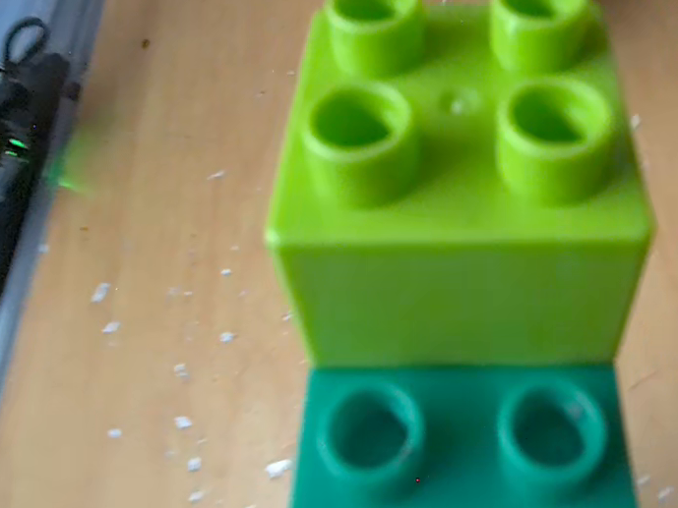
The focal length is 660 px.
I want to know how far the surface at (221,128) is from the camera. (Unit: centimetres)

37 centimetres

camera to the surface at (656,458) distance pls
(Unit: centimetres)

17 centimetres

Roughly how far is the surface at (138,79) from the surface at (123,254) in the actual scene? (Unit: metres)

0.14 metres

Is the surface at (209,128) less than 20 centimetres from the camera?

no

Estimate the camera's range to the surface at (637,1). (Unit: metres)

0.26 metres

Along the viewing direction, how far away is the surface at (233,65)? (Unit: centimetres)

40 centimetres

